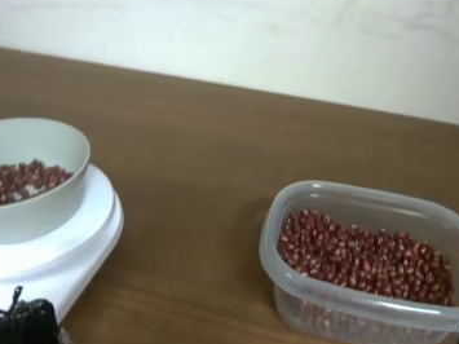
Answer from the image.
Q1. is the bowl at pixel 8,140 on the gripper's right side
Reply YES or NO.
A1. NO

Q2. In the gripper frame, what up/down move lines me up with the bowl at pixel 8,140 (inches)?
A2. 2.2 inches down

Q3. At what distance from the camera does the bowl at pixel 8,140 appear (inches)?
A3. approx. 14.3 inches

